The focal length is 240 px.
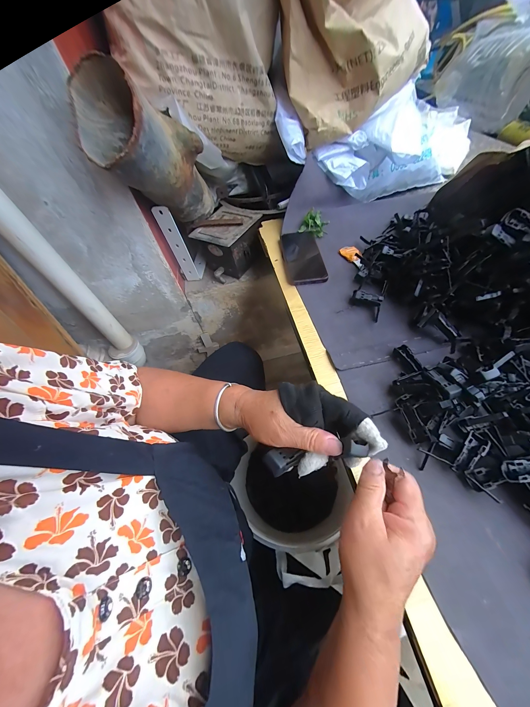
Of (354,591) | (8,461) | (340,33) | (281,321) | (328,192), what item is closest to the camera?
(8,461)

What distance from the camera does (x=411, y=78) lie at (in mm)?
583

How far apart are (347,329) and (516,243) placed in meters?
0.247

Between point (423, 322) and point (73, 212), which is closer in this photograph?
point (423, 322)

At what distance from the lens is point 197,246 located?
0.665 metres

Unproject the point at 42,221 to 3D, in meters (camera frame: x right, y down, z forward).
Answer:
(-0.406, -0.241, 0.438)

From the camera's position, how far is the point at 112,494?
19.4cm

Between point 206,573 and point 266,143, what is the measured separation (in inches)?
29.37

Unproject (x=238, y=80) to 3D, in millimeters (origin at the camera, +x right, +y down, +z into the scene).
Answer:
(-51, -523, 460)

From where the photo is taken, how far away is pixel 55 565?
0.155m

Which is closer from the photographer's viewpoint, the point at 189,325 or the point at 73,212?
the point at 73,212

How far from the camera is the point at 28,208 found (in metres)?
0.420

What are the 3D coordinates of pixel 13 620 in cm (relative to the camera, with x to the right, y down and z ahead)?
(-13.8, 14.6, 13.1)

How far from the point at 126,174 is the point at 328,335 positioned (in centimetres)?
37.8

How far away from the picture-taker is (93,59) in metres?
0.303

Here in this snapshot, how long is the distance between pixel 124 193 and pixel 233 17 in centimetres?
31.8

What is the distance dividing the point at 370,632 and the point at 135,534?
0.632 feet

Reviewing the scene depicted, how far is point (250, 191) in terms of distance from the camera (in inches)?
26.67

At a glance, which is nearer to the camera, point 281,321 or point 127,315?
point 127,315

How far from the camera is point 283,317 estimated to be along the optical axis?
783 millimetres

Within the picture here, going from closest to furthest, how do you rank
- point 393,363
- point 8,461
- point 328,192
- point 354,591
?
point 8,461 → point 354,591 → point 393,363 → point 328,192

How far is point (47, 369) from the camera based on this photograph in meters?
0.214

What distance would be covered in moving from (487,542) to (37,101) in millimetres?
786
